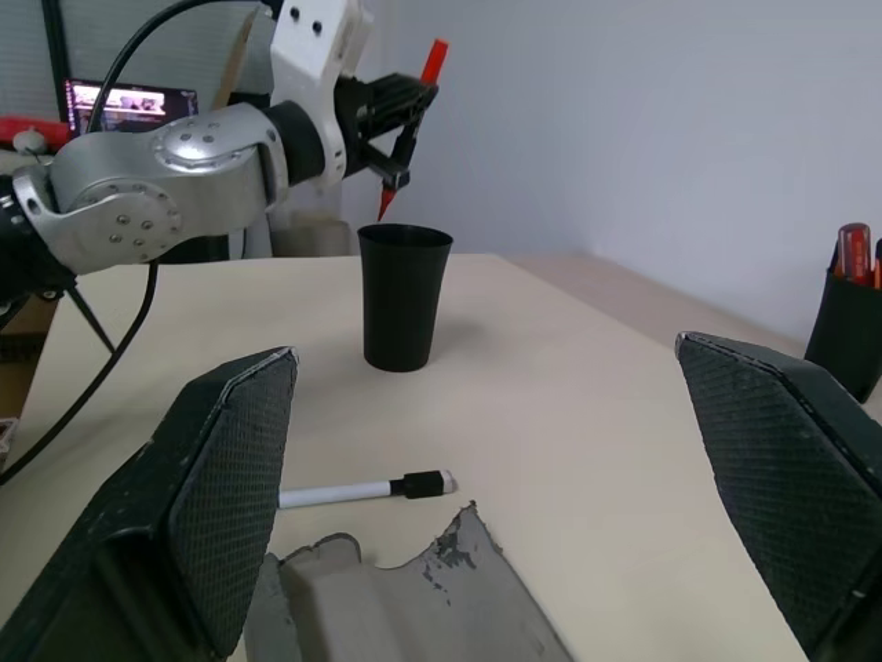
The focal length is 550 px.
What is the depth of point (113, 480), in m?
0.061
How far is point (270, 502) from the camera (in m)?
0.085
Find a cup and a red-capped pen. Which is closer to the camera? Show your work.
Cup: at (404, 298), depth ≈ 45.8 cm
Red-capped pen: at (434, 62), depth ≈ 38.7 cm
Comparison: 38.7 < 45.8
Closer: red-capped pen
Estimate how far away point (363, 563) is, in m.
0.289
